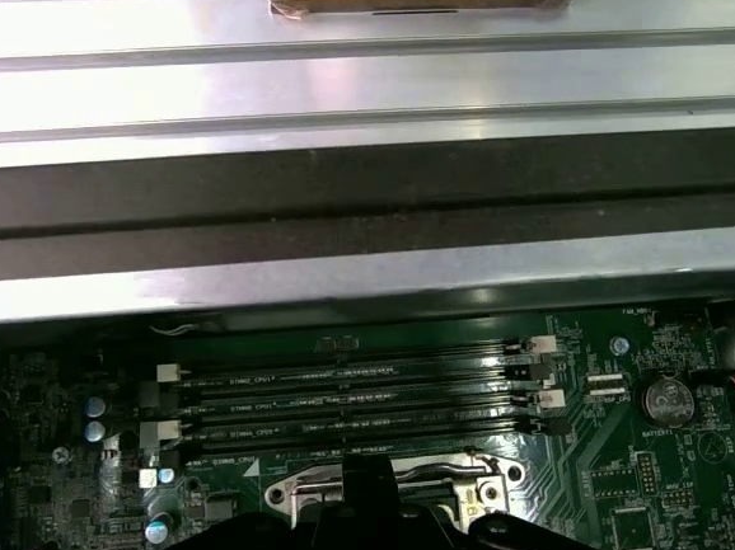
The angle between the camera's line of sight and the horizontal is 79 degrees.
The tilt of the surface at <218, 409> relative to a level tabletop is 8 degrees.
